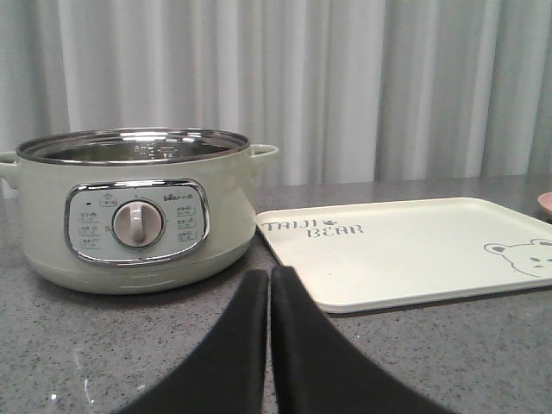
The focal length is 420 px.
the cream pot at (x=131, y=210) ahead of fingertips along the gripper's axis (millimeters): 218
fingertip-to-cream-white tray at (x=376, y=254) distance (millimeters): 395
the cream pot at (x=131, y=210) side relative to gripper (left/right): left
